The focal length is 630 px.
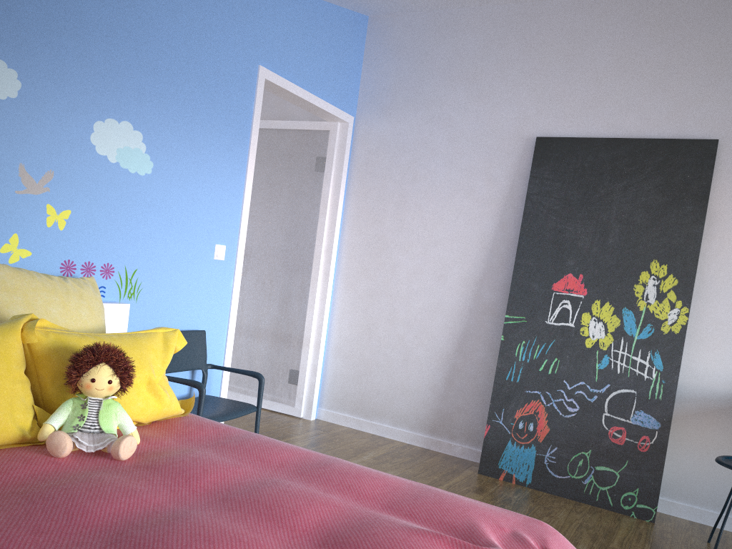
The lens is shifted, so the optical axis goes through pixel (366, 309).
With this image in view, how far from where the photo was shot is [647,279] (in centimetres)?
339

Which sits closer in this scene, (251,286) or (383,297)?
(383,297)

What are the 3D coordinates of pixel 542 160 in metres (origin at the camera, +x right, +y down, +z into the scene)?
(1.04, -0.88, 3.73)

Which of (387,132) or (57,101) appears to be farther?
(387,132)

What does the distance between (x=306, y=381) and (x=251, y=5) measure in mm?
2390

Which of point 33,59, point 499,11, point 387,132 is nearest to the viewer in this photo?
point 33,59

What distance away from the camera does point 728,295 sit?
3306mm

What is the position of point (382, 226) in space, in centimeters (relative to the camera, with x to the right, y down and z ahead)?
(11, -56, 429)

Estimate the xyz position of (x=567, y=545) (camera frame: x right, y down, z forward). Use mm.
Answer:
(565, 664, 1777)

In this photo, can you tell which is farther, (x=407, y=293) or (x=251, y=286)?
(x=251, y=286)

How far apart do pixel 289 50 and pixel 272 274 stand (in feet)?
5.08

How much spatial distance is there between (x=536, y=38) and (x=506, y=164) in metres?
0.76

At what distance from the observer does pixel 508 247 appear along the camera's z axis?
12.7ft

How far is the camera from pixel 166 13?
288 cm

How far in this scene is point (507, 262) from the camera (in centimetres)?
387

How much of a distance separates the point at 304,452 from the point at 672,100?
2.80 m

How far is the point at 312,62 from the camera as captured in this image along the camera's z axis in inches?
153

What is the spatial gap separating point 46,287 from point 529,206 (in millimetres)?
2628

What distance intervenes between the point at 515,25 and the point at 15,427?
350cm

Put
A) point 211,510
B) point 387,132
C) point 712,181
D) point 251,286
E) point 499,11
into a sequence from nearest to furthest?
1. point 211,510
2. point 712,181
3. point 499,11
4. point 387,132
5. point 251,286

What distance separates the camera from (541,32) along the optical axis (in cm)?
378

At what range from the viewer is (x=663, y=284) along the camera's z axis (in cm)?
336

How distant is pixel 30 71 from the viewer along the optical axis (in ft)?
7.79
